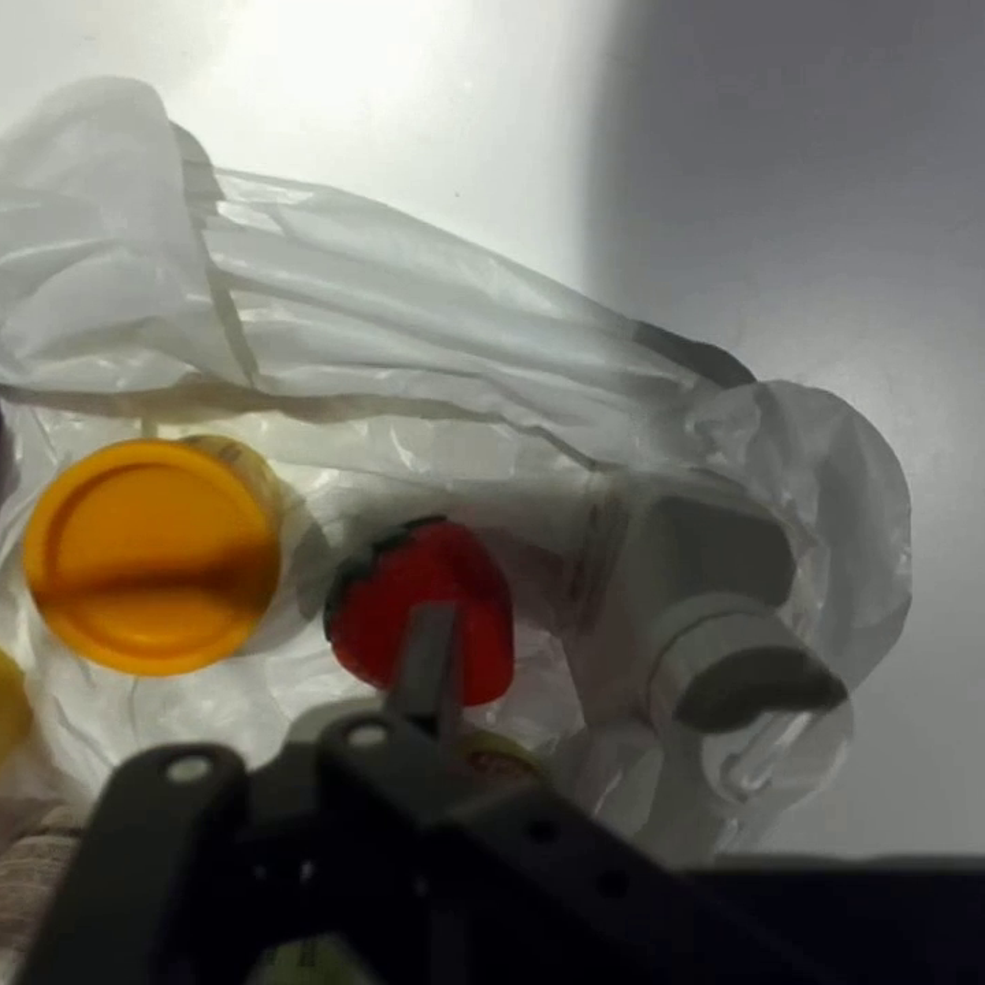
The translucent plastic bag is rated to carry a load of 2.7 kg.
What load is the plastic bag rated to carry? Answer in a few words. 2.7 kg
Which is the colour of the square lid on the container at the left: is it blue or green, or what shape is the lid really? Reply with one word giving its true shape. Round
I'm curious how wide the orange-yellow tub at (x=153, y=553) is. 0.052 meters
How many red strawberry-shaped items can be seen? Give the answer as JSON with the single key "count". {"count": 1}
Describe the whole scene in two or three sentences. A crumpled, translucent plastic bag lies on a pale surface with several items on or in it, including a container with an orange lid, a red strawberry-shaped object and a whitish item with a nozzle-like end. A dark mechanical gripper reaches in from the bottom, and a shadow covers the upper right.
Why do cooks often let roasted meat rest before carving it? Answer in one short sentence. Resting helps the meat keep more of its juices when it is cut.
